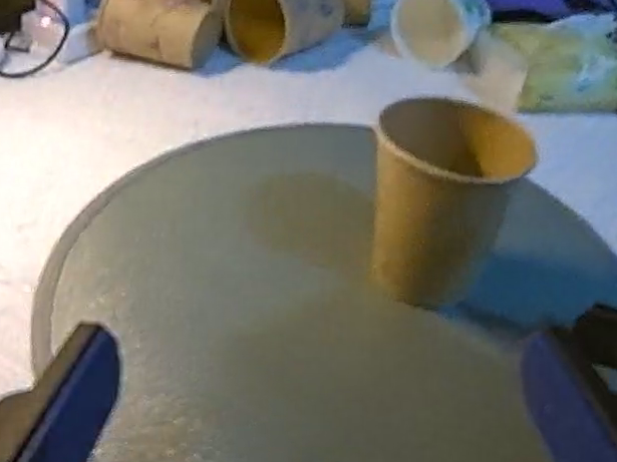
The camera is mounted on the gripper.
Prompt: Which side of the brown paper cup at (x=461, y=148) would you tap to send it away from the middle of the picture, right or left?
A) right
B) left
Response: B

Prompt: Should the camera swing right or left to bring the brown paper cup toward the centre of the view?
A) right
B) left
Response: A

